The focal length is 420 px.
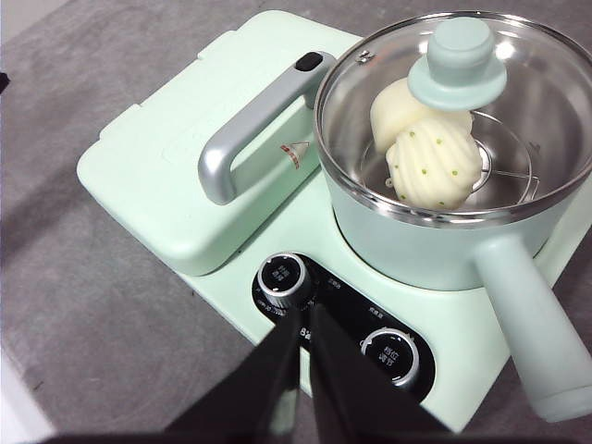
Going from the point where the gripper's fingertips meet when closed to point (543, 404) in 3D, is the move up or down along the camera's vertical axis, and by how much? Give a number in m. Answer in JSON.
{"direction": "down", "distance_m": 0.048}

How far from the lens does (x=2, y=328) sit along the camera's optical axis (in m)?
0.383

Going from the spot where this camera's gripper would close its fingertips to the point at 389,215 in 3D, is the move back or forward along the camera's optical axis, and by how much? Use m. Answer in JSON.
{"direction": "forward", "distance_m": 0.094}

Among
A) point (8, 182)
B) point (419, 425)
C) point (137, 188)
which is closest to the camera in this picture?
point (419, 425)

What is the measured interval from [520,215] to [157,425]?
0.936ft

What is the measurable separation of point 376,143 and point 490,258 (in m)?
0.112

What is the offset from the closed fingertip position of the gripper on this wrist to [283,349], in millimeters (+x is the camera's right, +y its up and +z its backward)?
(-5, 1, 29)

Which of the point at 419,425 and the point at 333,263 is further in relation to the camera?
the point at 333,263

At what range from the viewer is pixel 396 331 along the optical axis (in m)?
0.243

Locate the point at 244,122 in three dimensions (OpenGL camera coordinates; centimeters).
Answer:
(-4.0, 6.7, -28.6)

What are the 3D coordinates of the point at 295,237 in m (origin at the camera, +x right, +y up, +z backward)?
(-0.006, -0.013, -0.313)

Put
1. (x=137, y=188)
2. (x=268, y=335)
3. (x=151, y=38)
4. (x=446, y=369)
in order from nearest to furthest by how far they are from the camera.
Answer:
(x=268, y=335) < (x=446, y=369) < (x=137, y=188) < (x=151, y=38)

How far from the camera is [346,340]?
98 millimetres

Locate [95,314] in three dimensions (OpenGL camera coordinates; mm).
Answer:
(-185, -83, -374)

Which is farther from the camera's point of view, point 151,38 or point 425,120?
point 151,38

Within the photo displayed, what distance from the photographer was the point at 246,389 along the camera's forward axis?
78 mm

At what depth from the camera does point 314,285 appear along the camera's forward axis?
28.5 cm

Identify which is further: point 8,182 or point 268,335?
point 8,182

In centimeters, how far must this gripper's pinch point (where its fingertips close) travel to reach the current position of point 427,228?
11.1

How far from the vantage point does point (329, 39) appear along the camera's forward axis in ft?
1.234

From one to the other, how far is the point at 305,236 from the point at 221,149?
8.8cm

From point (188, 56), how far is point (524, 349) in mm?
535

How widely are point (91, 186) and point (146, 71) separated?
0.286 m

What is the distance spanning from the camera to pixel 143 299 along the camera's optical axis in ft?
1.225

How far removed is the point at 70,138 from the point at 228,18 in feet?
0.896

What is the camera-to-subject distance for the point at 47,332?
37.2cm

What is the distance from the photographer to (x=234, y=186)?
0.297 metres
